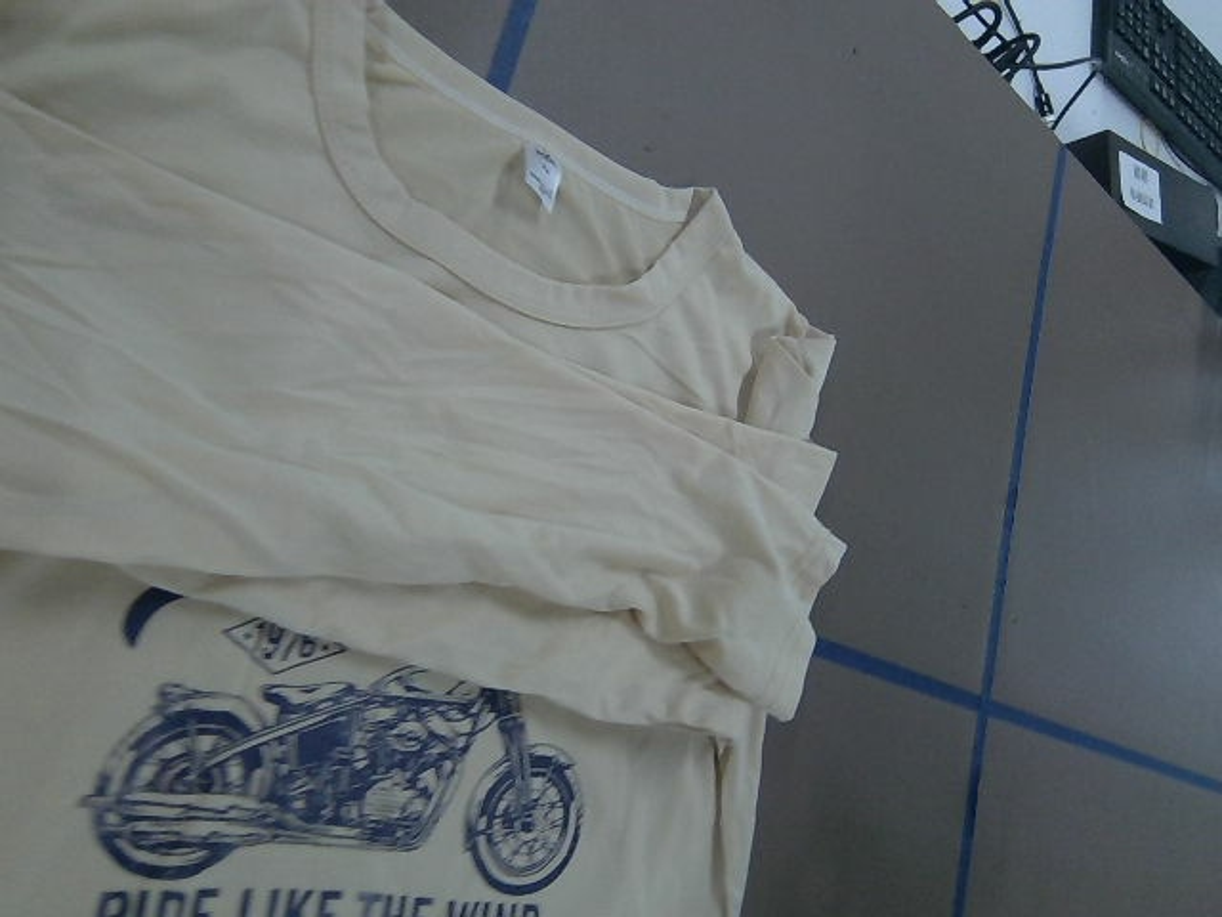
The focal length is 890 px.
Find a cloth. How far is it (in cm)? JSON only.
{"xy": [350, 400], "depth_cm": 30.5}
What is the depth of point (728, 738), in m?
0.366
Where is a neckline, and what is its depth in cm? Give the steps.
Location: (613, 300)
Edges: (312, 77), (681, 289)
Span in the image = √((681 − 312)² + (289 − 77)²) = 426 px
True span ≈ 17.4 cm
Distance from the camera = focal length × true span ÷ span in the image = 890 × 17.4 ÷ 426 = 36.4 cm
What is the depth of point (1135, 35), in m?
0.925
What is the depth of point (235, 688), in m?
0.279
